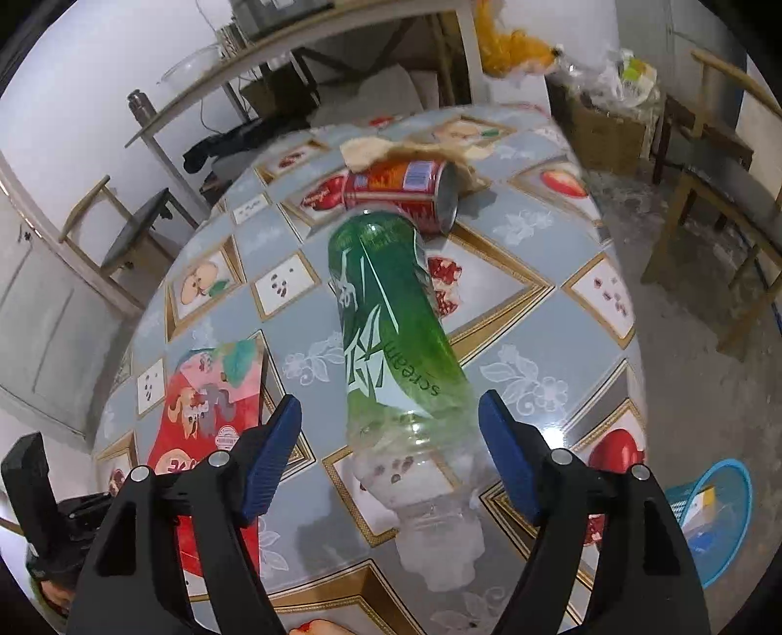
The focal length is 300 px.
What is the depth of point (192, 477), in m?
0.06
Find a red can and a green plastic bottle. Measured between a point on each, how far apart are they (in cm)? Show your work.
Red can: at (401, 187), depth ≈ 22.2 cm
Green plastic bottle: at (396, 343), depth ≈ 14.4 cm
Offset in the image plane ≈ 11.7 cm
Depth offset = 22.2 - 14.4 = 7.8 cm
Straight-line distance = sqrt(offset in the image plane^2 + depth offset^2) = sqrt(11.7^2 + 7.8^2) = 14.1 cm
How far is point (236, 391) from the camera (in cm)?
21.9
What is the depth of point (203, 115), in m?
0.99
